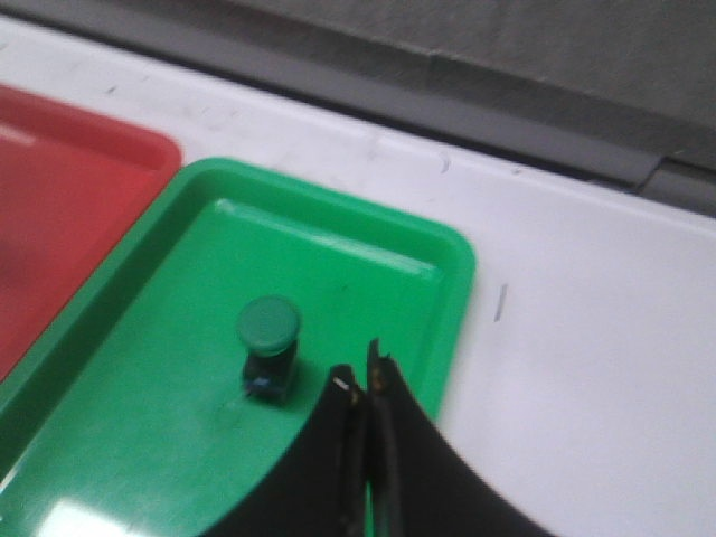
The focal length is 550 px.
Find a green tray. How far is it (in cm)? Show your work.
Pixel: (132, 435)
Endpoints: (33, 347), (453, 347)
Apparent span = 453 − 33 = 420 px
Physical span ≈ 27.4 cm
Depth = focal length × physical span ÷ apparent span = 550 × 27.4 ÷ 420 = 35.9 cm
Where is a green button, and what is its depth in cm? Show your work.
Pixel: (270, 321)
Endpoints: (244, 344), (293, 305)
Apparent span = √((293 − 244)² + (344 − 305)²) = 63 px
Physical span ≈ 3.7 cm
Depth = focal length × physical span ÷ apparent span = 550 × 3.7 ÷ 63 = 32.3 cm
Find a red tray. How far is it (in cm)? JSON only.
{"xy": [81, 172], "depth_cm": 49.2}
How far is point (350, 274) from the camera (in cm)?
44.9
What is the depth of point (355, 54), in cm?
50.9
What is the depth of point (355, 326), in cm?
41.8
